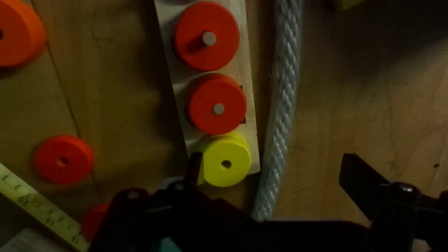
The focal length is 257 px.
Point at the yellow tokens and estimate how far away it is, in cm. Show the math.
Location: (225, 150)
Edges: (224, 187), (225, 135)
Span in the image = √((225 - 224)² + (187 - 135)²) = 52 px
Real span ≈ 3.8 cm
Distance = focal length · real span / span in the image = 257 · 3.8 / 52 = 18.8 cm
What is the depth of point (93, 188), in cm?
20.3
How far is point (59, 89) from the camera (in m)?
0.17
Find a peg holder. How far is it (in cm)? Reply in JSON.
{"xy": [181, 83], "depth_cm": 16.9}
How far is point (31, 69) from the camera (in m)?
0.17
